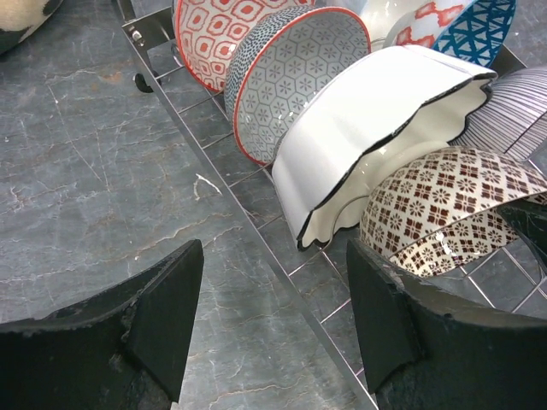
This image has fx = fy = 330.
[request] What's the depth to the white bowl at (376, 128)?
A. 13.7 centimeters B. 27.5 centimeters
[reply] A.
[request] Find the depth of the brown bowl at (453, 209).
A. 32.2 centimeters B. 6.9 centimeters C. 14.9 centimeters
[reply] C.
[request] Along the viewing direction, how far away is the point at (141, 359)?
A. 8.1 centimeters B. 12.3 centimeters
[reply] A.
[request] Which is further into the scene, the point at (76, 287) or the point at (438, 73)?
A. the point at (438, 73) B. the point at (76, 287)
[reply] B.
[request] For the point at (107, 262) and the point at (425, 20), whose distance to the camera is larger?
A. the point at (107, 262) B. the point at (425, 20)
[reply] A.
